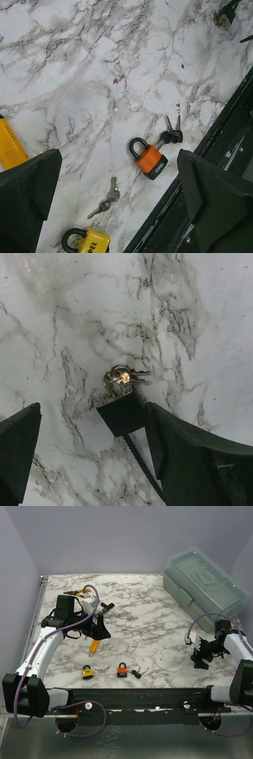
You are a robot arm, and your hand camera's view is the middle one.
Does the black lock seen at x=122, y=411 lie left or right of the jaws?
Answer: Right
